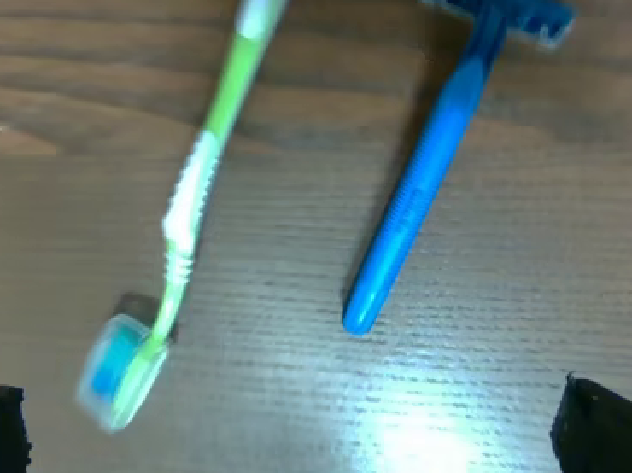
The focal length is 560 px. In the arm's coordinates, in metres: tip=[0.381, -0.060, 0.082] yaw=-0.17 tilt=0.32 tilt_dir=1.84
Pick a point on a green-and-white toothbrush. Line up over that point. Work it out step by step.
Green-and-white toothbrush: at (128, 352)
Spot straight below the gripper: (315, 270)
Error right in the picture ~ -0.063 m
Error up in the picture ~ -0.030 m
Picture right, in the arm's axes = (cos(yaw), sin(yaw)) = (cos(-0.17), sin(-0.17)) = (0.986, -0.169)
Picture up, in the arm's axes = (-sin(yaw), cos(yaw)) = (0.169, 0.986)
Move = error right * picture right + error up * picture up = -0.063 * (0.986, -0.169) + (-0.030) * (0.169, 0.986) = (-0.067, -0.019) m
Target = tip + move = (0.381, -0.060) + (-0.067, -0.019) = (0.314, -0.079) m
Length of the move = sqrt((-0.067)**2 + (-0.019)**2) = 0.070 m
Lined up to begin with (within 0.02 m)? 0.070 >= 0.02, so no
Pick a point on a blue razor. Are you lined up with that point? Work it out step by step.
Blue razor: at (508, 9)
Spot straight below the gripper: (315, 270)
Error right in the picture ~ 0.053 m
Error up in the picture ~ 0.081 m
Picture right, in the arm's axes = (cos(yaw), sin(yaw)) = (cos(-0.17), sin(-0.17)) = (0.986, -0.169)
Picture up, in the arm's axes = (-sin(yaw), cos(yaw)) = (0.169, 0.986)
Move = error right * picture right + error up * picture up = 0.053 * (0.986, -0.169) + 0.081 * (0.169, 0.986) = (0.066, 0.071) m
Target = tip + move = (0.381, -0.060) + (0.066, 0.071) = (0.447, 0.011) m
Length of the move = sqrt(0.066**2 + 0.071**2) = 0.097 m
Lined up (within 0.02 m)? 0.097 >= 0.02, so no
